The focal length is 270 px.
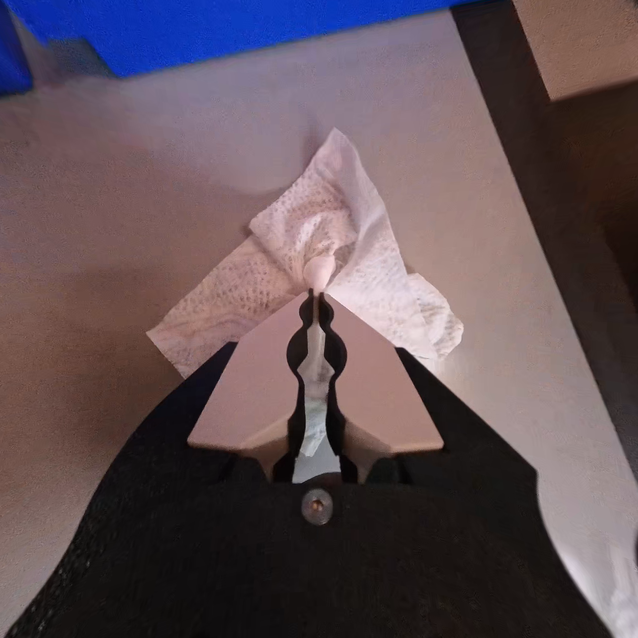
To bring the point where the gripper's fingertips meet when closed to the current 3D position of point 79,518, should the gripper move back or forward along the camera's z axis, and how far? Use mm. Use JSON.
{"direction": "back", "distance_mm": 19}

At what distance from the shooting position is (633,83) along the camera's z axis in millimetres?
192

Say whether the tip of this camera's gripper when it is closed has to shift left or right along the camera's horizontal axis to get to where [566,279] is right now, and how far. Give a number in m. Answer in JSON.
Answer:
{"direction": "right", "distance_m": 0.161}

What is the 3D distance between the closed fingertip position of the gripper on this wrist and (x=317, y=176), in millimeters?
73

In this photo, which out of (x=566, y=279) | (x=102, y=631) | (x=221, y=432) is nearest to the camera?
(x=102, y=631)

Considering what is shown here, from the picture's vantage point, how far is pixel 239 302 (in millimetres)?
153

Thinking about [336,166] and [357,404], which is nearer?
[357,404]

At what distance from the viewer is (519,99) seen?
0.18 metres

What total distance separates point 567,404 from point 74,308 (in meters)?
0.29

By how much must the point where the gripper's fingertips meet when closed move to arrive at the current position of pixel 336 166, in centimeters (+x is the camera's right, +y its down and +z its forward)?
(1.1, -7.8, 1.1)

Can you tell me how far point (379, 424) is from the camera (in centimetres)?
6.9

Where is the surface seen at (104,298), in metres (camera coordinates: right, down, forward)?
(-0.115, -0.011, 0.144)

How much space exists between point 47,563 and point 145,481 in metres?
0.15

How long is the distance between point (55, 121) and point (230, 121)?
0.09 metres

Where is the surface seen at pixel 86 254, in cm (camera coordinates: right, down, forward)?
(-12.6, -3.5, 14.5)

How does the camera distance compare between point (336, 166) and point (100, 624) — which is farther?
point (336, 166)

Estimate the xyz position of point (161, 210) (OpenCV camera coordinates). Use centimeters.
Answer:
(-8.9, -6.1, 15.1)

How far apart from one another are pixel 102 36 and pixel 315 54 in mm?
113

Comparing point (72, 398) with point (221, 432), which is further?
point (72, 398)

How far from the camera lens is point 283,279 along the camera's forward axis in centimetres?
15.5

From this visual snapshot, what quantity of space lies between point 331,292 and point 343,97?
0.13 metres

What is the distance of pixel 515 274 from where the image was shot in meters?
0.17

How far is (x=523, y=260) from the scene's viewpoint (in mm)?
172

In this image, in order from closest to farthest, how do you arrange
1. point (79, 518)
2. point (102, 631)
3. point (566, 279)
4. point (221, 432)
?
point (102, 631), point (221, 432), point (79, 518), point (566, 279)

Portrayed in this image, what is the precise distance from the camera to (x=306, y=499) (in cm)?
5.1

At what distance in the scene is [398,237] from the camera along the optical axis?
0.16m

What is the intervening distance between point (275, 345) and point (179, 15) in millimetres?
171
